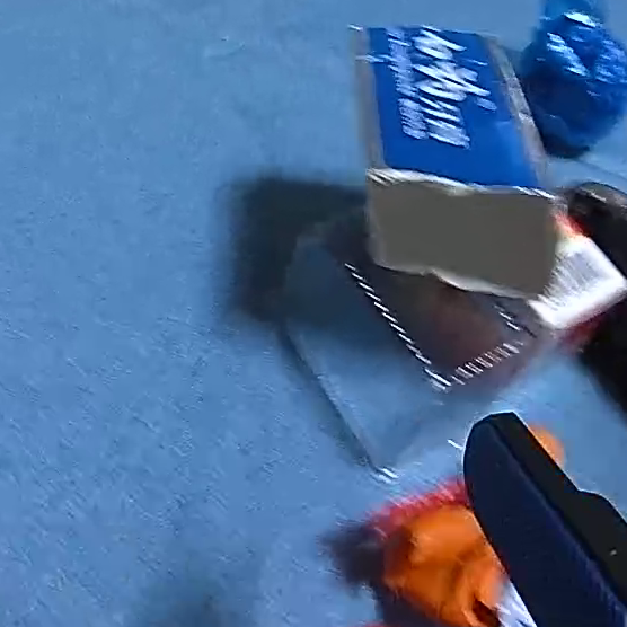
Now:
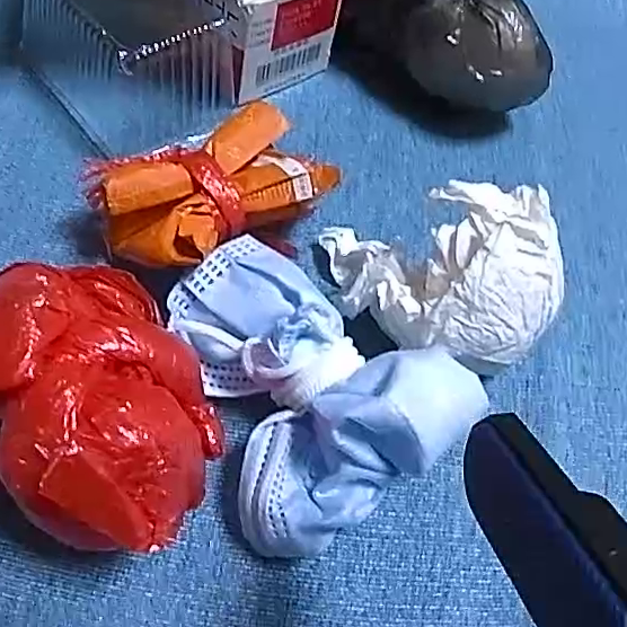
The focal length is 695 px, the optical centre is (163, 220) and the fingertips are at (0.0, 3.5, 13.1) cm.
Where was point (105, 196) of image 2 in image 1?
[409, 546]
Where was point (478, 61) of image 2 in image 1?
out of view
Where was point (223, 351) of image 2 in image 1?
out of view
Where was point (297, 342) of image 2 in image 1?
out of view
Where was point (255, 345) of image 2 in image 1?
out of view
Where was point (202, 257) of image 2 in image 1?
[496, 621]
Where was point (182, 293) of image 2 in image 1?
out of view
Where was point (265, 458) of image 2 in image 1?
out of view
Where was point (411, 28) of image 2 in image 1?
out of view
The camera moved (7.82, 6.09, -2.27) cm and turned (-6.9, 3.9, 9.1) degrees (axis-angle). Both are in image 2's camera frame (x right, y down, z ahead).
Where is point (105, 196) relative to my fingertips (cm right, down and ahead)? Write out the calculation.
Match in image 1: (409, 546)
Lens distortion: too large to triangulate
Estimated depth ≈ 19.0 cm
Right of the camera = (x - centre x) × depth / focal length = (105 - 163) × 19.0 / 695 = -1.6 cm
Down from the camera = (y - centre y) × depth / focal length = (196 - 220) × 19.0 / 695 = -0.7 cm
Offset = (right, down, depth) - fingertips = (-1.6, -0.7, 19.0) - (0.0, 3.5, 13.1) = (-1.6, -4.2, 5.9) cm
Between the fingers? no
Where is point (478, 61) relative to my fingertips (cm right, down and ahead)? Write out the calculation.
Match in image 1: out of view, so can't triangulate
Estimated depth ≈ 21.7 cm
Right of the camera ≈ 10.8 cm
Down from the camera ≈ -5.5 cm
Offset = (right, down, depth) - fingertips = (10.8, -5.5, 21.7) - (0.0, 3.5, 13.1) = (10.8, -9.0, 8.6) cm
Between the fingers? no
